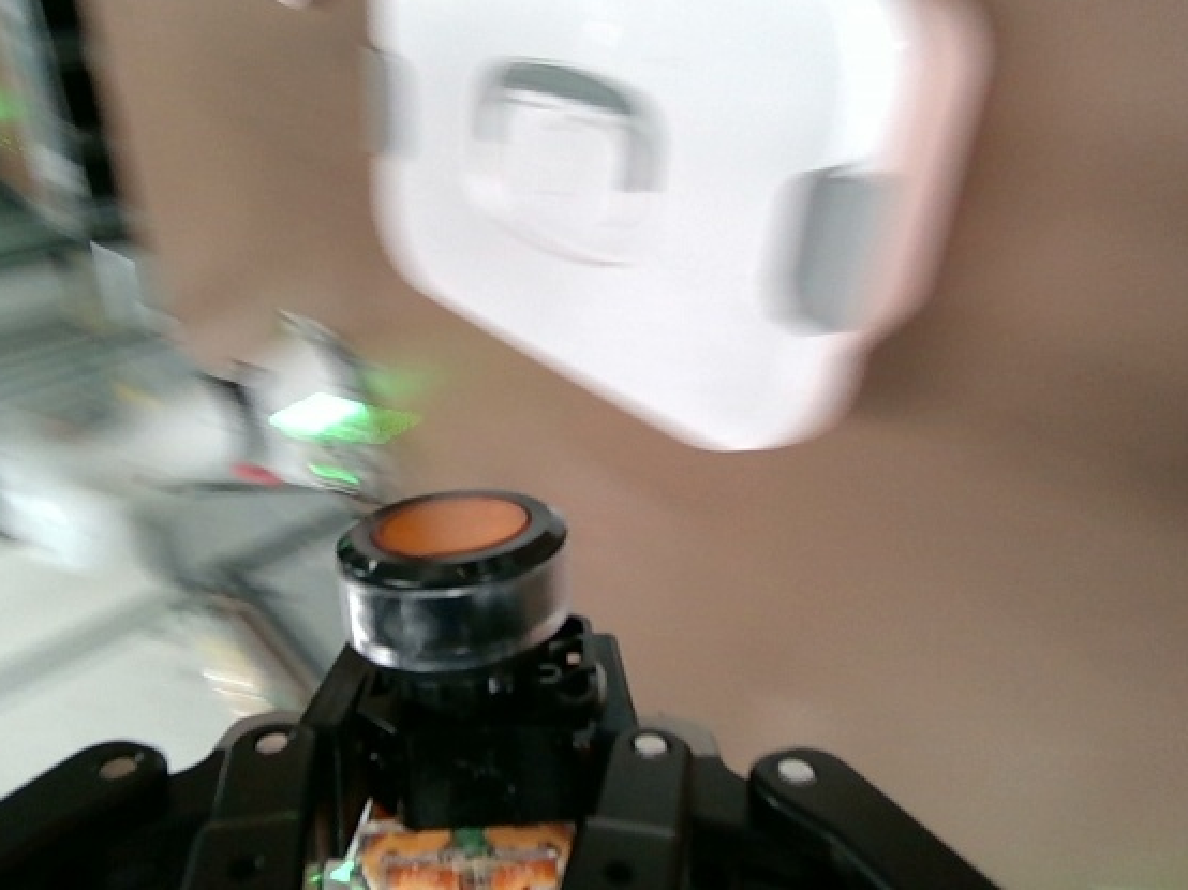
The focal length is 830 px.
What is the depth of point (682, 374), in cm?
42.6
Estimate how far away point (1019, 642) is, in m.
0.499
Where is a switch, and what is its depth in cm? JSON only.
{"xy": [451, 573], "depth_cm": 12.5}
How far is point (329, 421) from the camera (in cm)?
104.1
